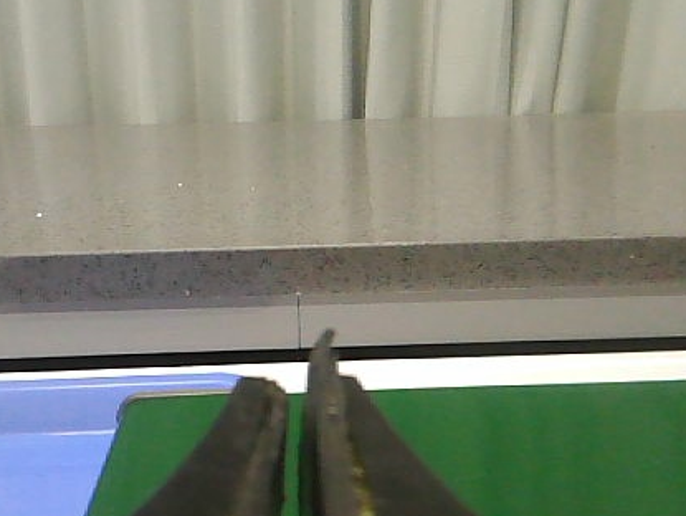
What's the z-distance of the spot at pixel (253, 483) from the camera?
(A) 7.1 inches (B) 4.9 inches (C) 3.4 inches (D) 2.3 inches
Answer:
C
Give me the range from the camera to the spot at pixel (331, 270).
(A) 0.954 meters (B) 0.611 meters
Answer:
B
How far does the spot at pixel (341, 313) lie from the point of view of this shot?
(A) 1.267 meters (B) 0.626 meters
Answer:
B
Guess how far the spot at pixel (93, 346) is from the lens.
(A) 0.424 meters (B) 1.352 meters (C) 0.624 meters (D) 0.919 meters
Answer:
C
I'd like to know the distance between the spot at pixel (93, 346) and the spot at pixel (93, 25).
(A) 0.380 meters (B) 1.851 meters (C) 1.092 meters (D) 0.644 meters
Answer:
D
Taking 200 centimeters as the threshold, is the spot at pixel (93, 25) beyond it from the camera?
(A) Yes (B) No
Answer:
B
